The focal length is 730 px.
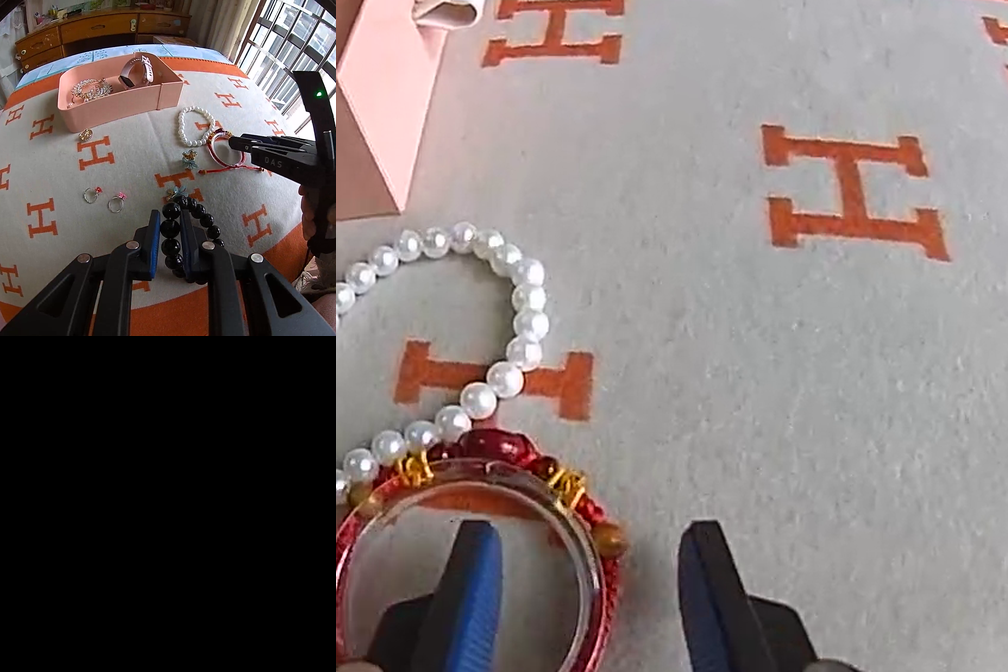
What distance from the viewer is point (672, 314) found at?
6.47 inches

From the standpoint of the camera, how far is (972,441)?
14.6 centimetres

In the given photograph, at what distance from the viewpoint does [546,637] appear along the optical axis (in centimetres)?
12.7

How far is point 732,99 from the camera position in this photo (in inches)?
7.97

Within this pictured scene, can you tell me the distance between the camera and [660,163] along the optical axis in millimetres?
190

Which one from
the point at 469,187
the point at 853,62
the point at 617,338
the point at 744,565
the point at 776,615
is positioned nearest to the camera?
the point at 776,615

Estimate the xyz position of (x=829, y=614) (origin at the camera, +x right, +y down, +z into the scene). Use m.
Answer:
(0.031, 0.052, 0.128)

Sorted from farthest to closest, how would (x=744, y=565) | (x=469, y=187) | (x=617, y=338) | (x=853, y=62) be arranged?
(x=853, y=62)
(x=469, y=187)
(x=617, y=338)
(x=744, y=565)

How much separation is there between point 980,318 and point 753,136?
78mm

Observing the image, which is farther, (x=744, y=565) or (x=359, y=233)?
(x=359, y=233)

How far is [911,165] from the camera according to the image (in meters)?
0.188

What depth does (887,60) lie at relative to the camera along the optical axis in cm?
21.2

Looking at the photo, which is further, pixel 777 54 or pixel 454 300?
pixel 777 54

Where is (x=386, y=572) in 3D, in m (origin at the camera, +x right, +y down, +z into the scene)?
(-0.057, 0.048, 0.133)

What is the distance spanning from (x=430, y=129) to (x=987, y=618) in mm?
193

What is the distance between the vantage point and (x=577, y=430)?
15.0cm

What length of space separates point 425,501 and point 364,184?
86 millimetres

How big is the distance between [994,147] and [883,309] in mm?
71

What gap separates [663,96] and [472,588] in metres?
0.153

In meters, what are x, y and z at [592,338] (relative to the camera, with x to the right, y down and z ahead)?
(-0.018, 0.001, 0.162)

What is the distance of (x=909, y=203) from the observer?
0.181m

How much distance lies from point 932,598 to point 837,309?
0.068 metres
